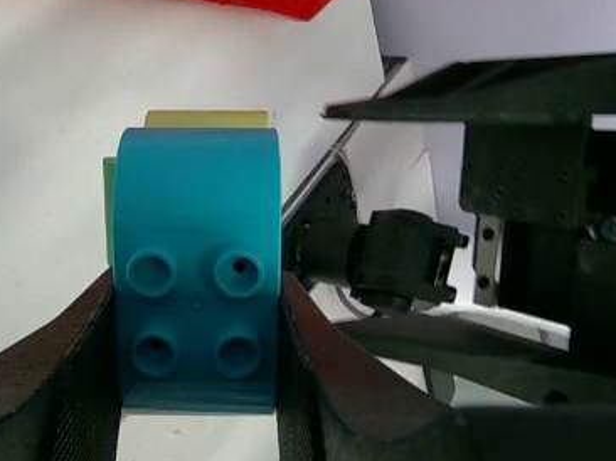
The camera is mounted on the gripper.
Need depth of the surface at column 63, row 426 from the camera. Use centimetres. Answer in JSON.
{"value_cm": 8.1}

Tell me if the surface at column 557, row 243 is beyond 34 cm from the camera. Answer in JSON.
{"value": false}

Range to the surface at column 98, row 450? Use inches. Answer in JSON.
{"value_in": 4.2}

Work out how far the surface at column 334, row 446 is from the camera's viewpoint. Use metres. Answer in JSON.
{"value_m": 0.072}

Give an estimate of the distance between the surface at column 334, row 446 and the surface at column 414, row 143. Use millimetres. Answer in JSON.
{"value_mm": 798}

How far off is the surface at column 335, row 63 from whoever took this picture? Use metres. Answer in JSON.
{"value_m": 0.666}

